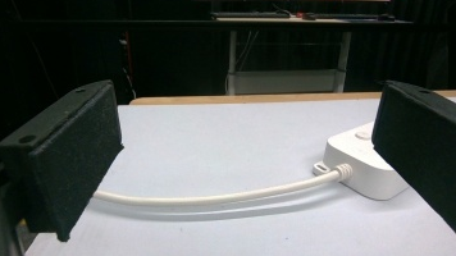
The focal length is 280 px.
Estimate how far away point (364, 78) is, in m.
2.577
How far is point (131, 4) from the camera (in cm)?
200.0
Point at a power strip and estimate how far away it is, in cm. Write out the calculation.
Position in the image: (360, 164)
Endpoints: (336, 135), (372, 198)
Size in pixels = √((372 − 336)² + (198 − 135)²) = 73 px
True size ≈ 6.7 cm
Depth = focal length × true size ÷ size in pixels = 280 × 6.7 ÷ 73 = 25.7 cm
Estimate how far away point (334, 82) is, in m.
1.982
